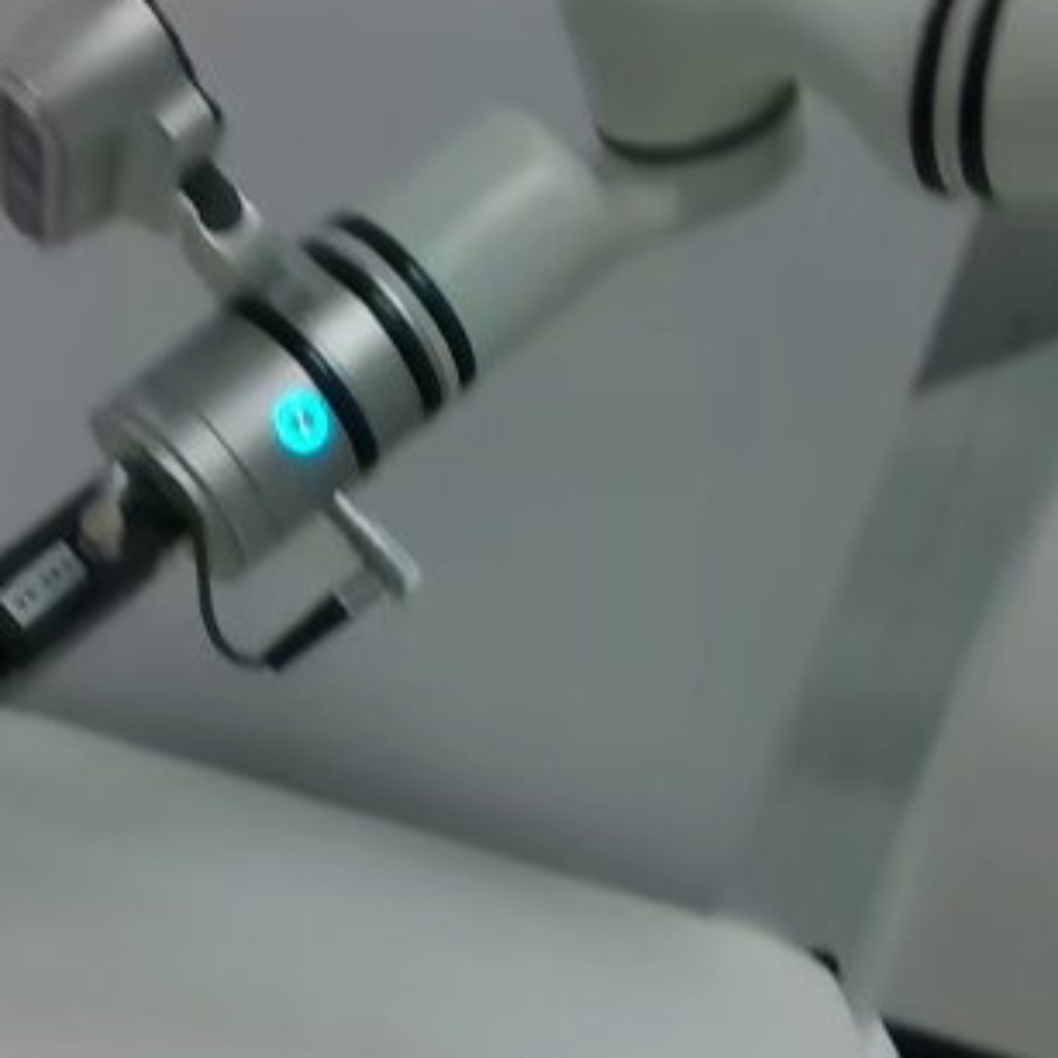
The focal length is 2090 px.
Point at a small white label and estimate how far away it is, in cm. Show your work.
Pixel: (56, 570)
Endpoints: (11, 613), (76, 555)
Apparent size = √((76 − 11)² + (613 − 555)²) = 87 px
Real size ≈ 2.2 cm
Depth = focal length × real size ÷ apparent size = 2090 × 2.2 ÷ 87 = 52.9 cm
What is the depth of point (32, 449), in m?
0.826
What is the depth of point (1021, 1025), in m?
2.578
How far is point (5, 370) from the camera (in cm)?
81.9
